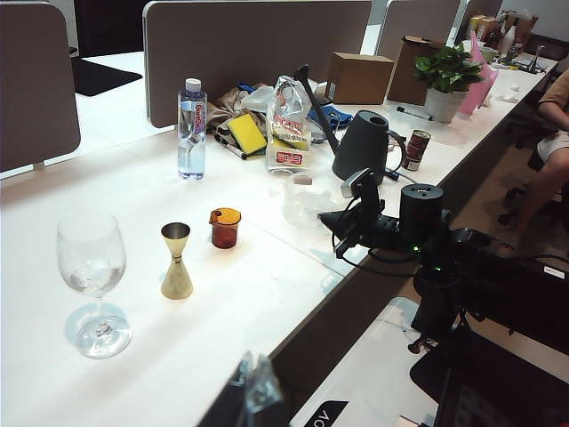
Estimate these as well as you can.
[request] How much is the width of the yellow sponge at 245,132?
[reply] Close to 69 millimeters.
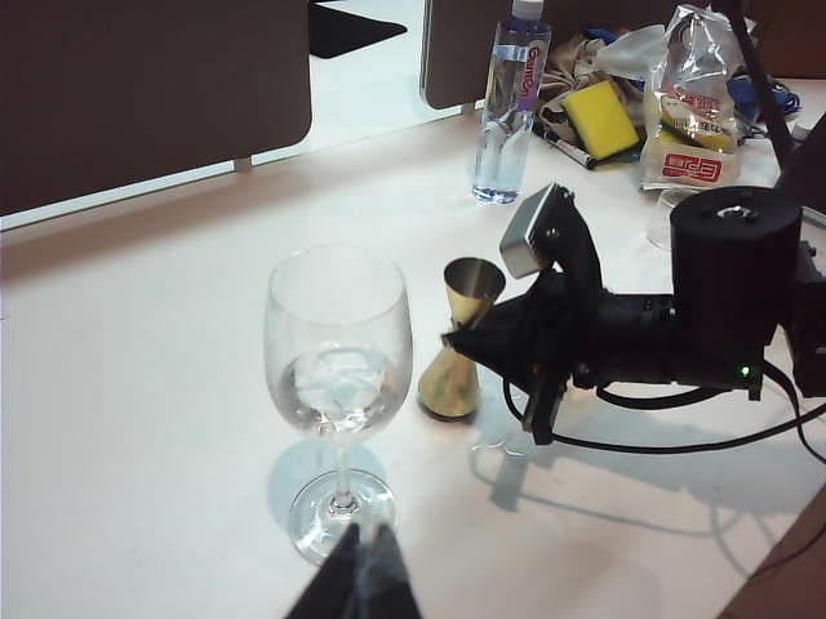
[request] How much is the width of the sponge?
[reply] Close to 74 millimeters.
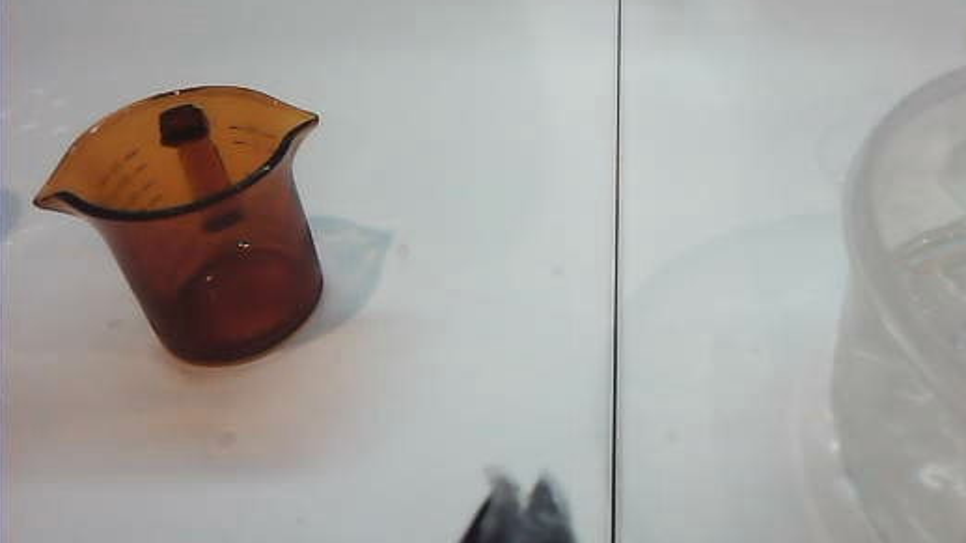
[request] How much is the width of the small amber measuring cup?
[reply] Close to 78 millimeters.
